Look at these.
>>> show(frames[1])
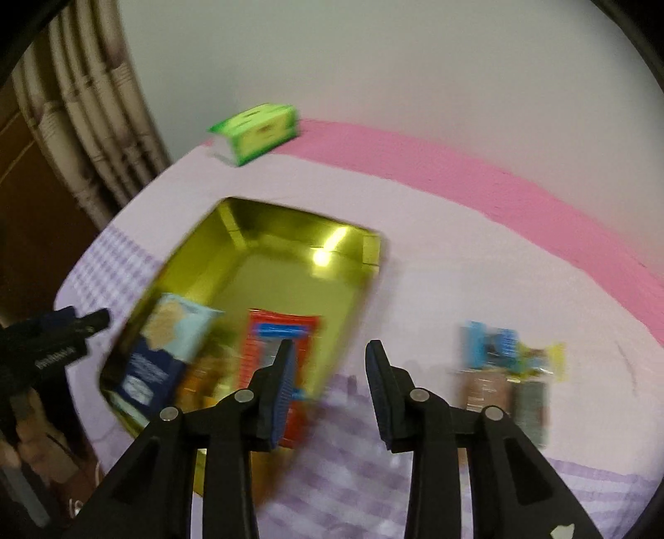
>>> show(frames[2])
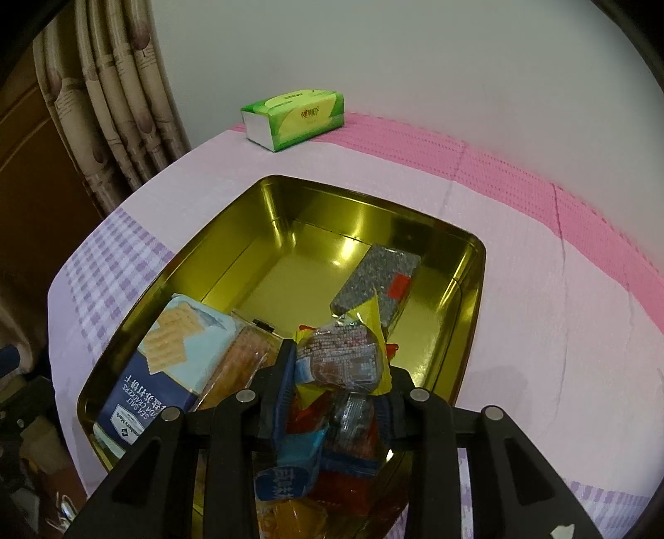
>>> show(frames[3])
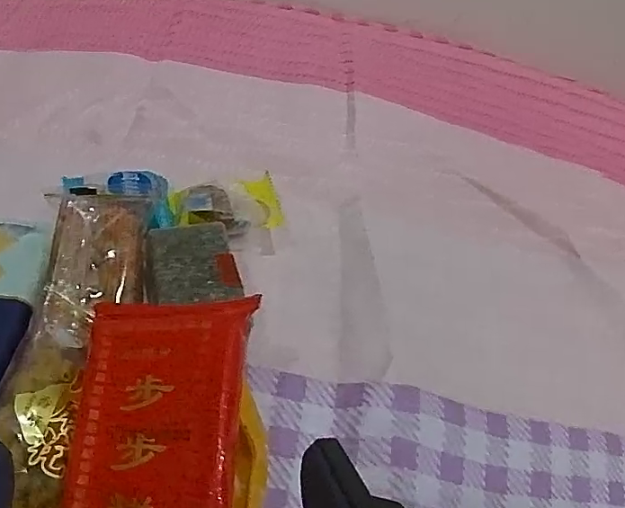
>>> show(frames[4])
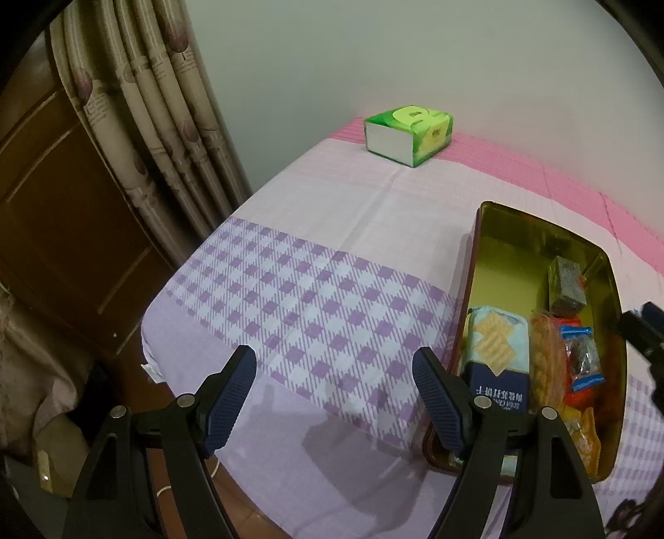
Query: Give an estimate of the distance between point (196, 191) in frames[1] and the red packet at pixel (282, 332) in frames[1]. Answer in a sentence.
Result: The Euclidean distance from point (196, 191) in frames[1] to the red packet at pixel (282, 332) in frames[1] measures 11.1 inches.
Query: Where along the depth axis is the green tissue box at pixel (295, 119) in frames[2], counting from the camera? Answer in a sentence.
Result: The green tissue box at pixel (295, 119) in frames[2] is at a depth of 11.5 inches.
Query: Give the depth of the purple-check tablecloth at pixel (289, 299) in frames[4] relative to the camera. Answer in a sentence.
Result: Looking through the camera, the purple-check tablecloth at pixel (289, 299) in frames[4] is about 9.1 inches away.
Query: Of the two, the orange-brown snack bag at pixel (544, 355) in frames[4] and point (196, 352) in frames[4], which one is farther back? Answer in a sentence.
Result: Of the orange-brown snack bag at pixel (544, 355) in frames[4] and point (196, 352) in frames[4], the one sitting further away is point (196, 352) in frames[4].
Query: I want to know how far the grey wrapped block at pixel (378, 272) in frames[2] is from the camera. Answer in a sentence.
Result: The grey wrapped block at pixel (378, 272) in frames[2] is at a depth of 6.0 inches.
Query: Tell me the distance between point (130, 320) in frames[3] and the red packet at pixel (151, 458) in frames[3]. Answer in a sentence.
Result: The estimated distance from the red packet at pixel (151, 458) in frames[3] to point (130, 320) in frames[3] is 2.1 inches.
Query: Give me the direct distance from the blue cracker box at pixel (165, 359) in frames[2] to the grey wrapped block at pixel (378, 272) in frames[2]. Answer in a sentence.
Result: The grey wrapped block at pixel (378, 272) in frames[2] lies at a distance from the blue cracker box at pixel (165, 359) in frames[2] of about 5.3 inches.
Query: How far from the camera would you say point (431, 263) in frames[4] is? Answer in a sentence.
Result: The estimated depth of point (431, 263) in frames[4] from the camera is 9.1 inches.
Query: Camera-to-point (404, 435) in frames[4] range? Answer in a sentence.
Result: Point (404, 435) in frames[4] is at a depth of 6.0 inches.
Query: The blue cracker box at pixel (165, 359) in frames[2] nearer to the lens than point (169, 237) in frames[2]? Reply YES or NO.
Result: YES
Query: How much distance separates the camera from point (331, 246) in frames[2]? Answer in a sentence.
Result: From where the picture was taken, point (331, 246) in frames[2] is about 7.9 inches away.
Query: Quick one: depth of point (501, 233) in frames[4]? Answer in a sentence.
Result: The camera is separated from point (501, 233) in frames[4] by 8.8 inches.
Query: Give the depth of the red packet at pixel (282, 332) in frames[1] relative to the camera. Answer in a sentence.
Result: The distance between the lens and the red packet at pixel (282, 332) in frames[1] is 7.8 inches.
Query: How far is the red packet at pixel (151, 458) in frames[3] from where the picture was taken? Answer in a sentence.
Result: The red packet at pixel (151, 458) in frames[3] appears at a camera distance of 6.0 inches.
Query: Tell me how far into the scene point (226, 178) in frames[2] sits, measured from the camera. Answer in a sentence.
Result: Point (226, 178) in frames[2] lies at roughly 11.1 inches from the camera.
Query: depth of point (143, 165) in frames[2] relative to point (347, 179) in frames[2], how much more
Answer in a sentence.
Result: The distance from the camera to point (143, 165) in frames[2] exceeds that to point (347, 179) in frames[2] by 15.6 inches.
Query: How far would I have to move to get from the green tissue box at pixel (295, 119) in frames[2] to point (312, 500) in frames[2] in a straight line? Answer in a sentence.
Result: As the crow flies, the green tissue box at pixel (295, 119) in frames[2] to point (312, 500) in frames[2] is 15.3 inches.
